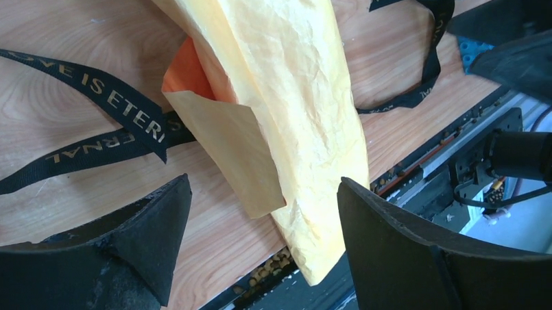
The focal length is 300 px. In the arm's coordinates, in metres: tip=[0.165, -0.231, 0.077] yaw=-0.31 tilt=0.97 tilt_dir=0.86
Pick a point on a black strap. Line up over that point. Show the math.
Black strap: at (153, 128)
Going straight down, the gripper lands at: (263, 183)
Gap right in the picture ≈ -0.046 m
Gap up in the picture ≈ 0.027 m
Picture right, in the arm's axes = (cos(yaw), sin(yaw)) = (cos(-0.31), sin(-0.31)) = (0.952, -0.305)
Picture up, in the arm's axes = (-sin(yaw), cos(yaw)) = (0.305, 0.952)
Move = gap right × picture right + gap up × picture up = -0.046 × (0.952, -0.305) + 0.027 × (0.305, 0.952) = (-0.036, 0.040) m
New position = tip + move = (0.165, -0.231) + (-0.036, 0.040) = (0.129, -0.191) m
Distance to move = √((-0.036)² + 0.040²) = 0.054 m
Lined up before moving (within 0.02 m)? 0.054 ≥ 0.02, so no
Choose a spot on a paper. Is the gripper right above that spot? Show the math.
Paper: at (260, 26)
Going straight down, the gripper lands at: (263, 183)
Gap right in the picture ≈ 0.004 m
Gap up in the picture ≈ 0.084 m
Picture right, in the arm's axes = (cos(yaw), sin(yaw)) = (cos(-0.31), sin(-0.31)) = (0.952, -0.305)
Picture up, in the arm's axes = (-sin(yaw), cos(yaw)) = (0.305, 0.952)
Move = gap right × picture right + gap up × picture up = 0.004 × (0.952, -0.305) + 0.084 × (0.305, 0.952) = (0.029, 0.079) m
New position = tip + move = (0.165, -0.231) + (0.029, 0.079) = (0.194, -0.152) m
Distance to move = √(0.029² + 0.079²) = 0.084 m
Lined up (within 0.02 m)? 0.084 ≥ 0.02, so no
